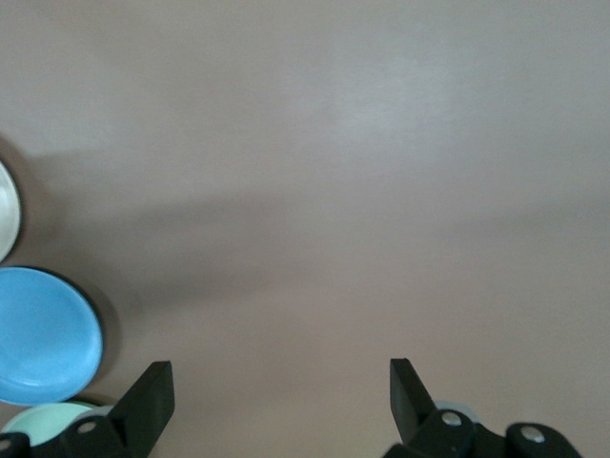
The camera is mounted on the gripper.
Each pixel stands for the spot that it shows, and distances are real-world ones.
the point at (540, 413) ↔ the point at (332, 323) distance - 359 mm
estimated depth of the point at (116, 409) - 114 mm
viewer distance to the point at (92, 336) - 500 mm
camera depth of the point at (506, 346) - 532 mm
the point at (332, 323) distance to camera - 514 mm
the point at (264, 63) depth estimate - 438 mm
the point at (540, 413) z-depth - 560 mm
